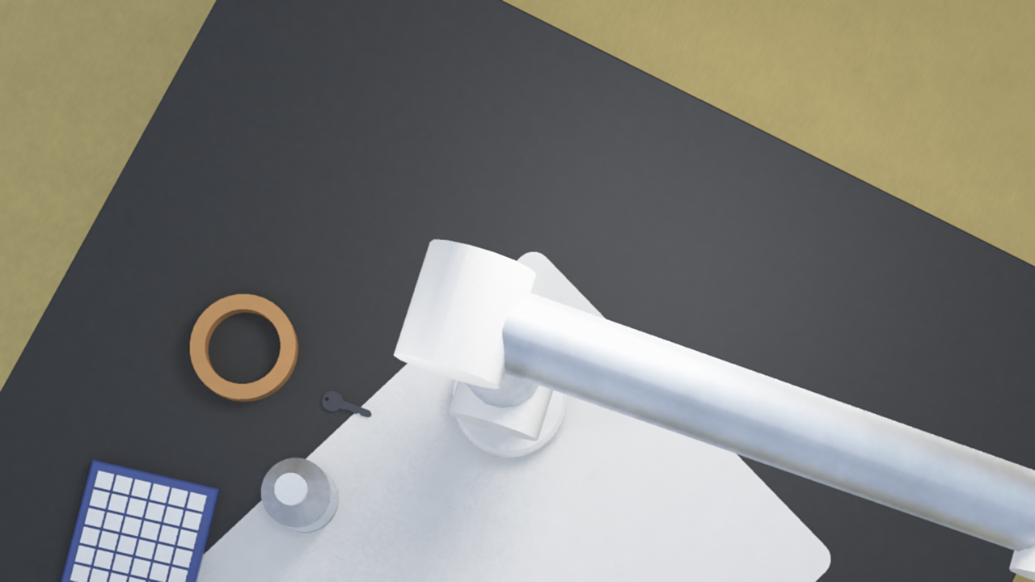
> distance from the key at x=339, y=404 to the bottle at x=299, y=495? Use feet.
0.6 ft
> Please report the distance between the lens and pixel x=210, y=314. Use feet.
7.8 ft
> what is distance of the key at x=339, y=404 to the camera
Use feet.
7.8 ft
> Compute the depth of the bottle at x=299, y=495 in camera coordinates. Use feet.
7.3 ft
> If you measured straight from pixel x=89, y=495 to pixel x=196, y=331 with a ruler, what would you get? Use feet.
0.6 ft
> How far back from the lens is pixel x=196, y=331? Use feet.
7.8 ft
